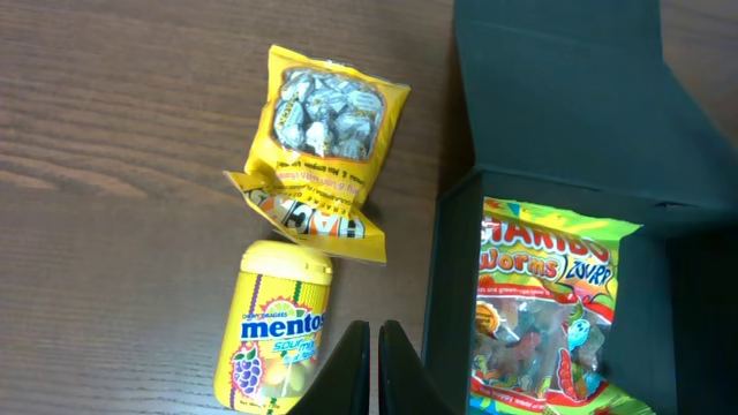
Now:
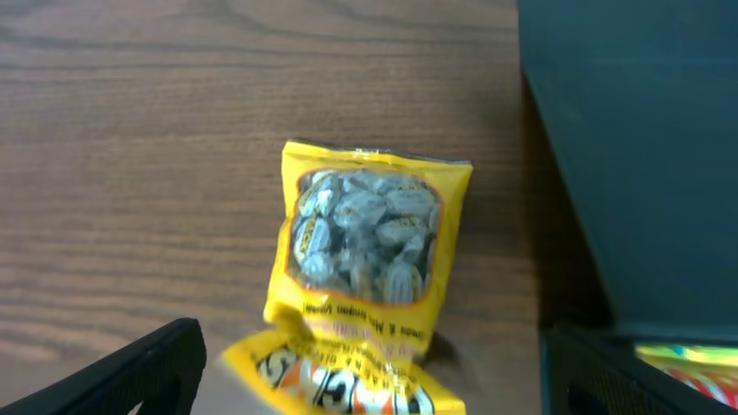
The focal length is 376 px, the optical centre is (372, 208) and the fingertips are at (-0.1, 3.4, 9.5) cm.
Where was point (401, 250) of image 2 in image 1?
[354, 132]
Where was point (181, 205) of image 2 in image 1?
[173, 82]
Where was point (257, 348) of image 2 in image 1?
[244, 183]
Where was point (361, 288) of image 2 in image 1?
[323, 151]
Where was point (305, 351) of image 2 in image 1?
[276, 193]
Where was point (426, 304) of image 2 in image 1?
[368, 165]
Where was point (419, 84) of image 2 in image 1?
[379, 22]
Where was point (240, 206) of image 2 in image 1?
[226, 91]
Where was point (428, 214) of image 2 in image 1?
[375, 112]
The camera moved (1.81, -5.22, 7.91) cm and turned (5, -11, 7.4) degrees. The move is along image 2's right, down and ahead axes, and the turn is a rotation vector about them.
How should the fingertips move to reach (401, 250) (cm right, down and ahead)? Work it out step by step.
Match in image 1: (354, 132)
Lens distortion: small
With the camera's turn undone = (354, 132) rotated by (-5, 11, -7.4) degrees = (419, 164)
Disparity in y = 164 - 250 = -86 px
Pixels from centre = 164 - 208 = -44 px
Depth = (focal length · move down - pixels from centre · move ahead) / disparity = (376 · (-5.22) - (-44) · 7.91) / (-86) = (-1962.72 - (-348.04)) / (-86) = -1614.68 / (-86) = 18.8 cm
Right of the camera = (x - centre x) · depth / focal length = (401 - 372) · 18.8 / 376 = 1.5 cm
Down from the camera = (y - centre y) · depth / focal length = (250 - 208) · 18.8 / 376 = 2.1 cm
From the fingertips = (right, down, depth) - fingertips = (1.5, 2.1, 18.8) - (-0.1, 3.4, 9.5) = (1.6, -1.3, 9.3) cm
Between the fingers? no
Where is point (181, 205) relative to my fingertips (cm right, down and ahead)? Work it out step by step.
Match in image 1: (173, 82)
Lens distortion: small
With the camera's turn undone = (173, 82) rotated by (-5, 11, -7.4) degrees = (250, 145)
Disparity in x = 250 - 181 = 69 px
Pixels from centre = 250 - 372 = -122 px
Depth = (focal length · move right - pixels from centre · move ahead) / disparity = (376 · 1.81 - (-122) · 7.91) / 69 = (680.56 - (-965.02)) / 69 = 1645.58 / 69 = 23.8 cm
Right of the camera = (x - centre x) · depth / focal length = (181 - 372) · 23.8 / 376 = -12.1 cm
Down from the camera = (y - centre y) · depth / focal length = (205 - 208) · 23.8 / 376 = -0.2 cm
From the fingertips = (right, down, depth) - fingertips = (-12.1, -0.2, 23.8) - (-0.1, 3.4, 9.5) = (-12.0, -3.6, 14.3) cm
Between the fingers? no
